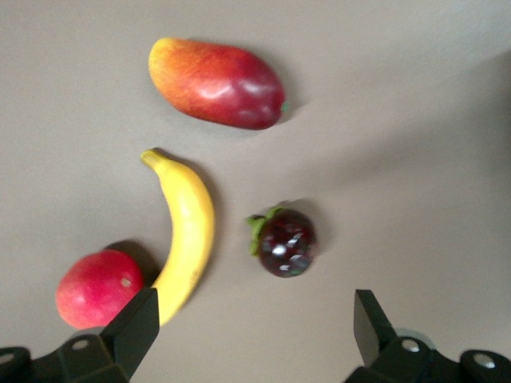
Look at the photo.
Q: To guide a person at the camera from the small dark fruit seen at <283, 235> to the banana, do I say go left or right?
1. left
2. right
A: 1.
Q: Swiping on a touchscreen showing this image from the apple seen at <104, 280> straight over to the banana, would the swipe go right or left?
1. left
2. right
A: 2.
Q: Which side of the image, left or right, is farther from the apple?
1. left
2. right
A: 2.
